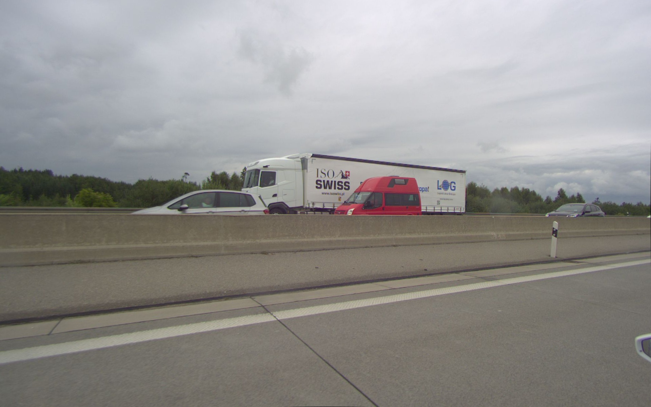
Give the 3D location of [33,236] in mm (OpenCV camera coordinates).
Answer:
(-5278, 525, 5982)

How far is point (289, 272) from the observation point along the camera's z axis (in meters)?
6.63

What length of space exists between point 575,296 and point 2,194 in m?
53.2

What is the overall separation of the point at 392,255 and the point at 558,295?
147 inches

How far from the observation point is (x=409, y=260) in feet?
27.5

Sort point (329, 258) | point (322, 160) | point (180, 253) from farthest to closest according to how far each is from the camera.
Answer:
point (322, 160)
point (329, 258)
point (180, 253)

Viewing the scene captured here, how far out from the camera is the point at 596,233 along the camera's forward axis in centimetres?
1605

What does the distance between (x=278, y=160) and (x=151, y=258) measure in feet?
42.4

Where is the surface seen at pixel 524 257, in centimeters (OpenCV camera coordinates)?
(579, 147, 986)

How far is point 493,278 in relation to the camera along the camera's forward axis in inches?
278

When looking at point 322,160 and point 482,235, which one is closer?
point 482,235

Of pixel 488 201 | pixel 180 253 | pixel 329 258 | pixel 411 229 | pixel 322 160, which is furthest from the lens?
pixel 488 201

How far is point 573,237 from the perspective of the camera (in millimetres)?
14200

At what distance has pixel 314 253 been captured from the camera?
8.25 metres

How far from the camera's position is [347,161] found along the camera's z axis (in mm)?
20553

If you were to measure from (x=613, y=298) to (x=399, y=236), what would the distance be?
17.3 ft

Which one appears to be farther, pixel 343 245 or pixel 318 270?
pixel 343 245

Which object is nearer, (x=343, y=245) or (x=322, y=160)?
(x=343, y=245)

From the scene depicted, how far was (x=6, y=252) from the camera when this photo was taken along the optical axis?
5.75 meters

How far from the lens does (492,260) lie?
362 inches

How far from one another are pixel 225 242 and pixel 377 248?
4074 millimetres

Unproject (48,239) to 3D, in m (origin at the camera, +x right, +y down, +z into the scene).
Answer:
(-5.08, 0.58, 6.08)

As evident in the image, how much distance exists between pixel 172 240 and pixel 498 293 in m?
6.43
